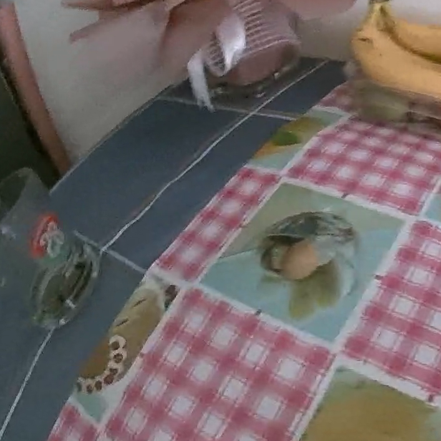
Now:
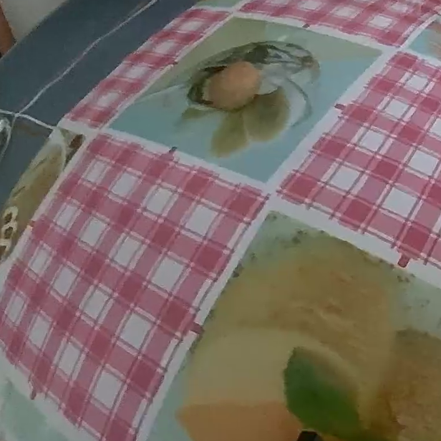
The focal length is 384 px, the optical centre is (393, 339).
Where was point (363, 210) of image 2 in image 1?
[401, 363]
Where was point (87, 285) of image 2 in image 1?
[202, 410]
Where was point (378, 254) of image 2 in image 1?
[413, 394]
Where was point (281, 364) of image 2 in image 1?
out of view
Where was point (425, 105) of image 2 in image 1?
[440, 270]
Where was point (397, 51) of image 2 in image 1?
[416, 220]
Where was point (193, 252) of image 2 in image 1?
[286, 393]
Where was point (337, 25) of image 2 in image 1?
[368, 195]
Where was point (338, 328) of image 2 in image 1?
out of view
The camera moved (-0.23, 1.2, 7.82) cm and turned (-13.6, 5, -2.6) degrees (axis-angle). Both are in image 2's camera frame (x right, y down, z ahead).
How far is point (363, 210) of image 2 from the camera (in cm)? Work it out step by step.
Same point in image 1: (401, 363)
Lens distortion: too large to triangulate
Depth by eye ≈ 15.2 cm
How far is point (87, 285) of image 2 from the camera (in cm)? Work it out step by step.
Same point in image 1: (202, 410)
Lens distortion: too large to triangulate
Depth by eye ≈ 12.7 cm
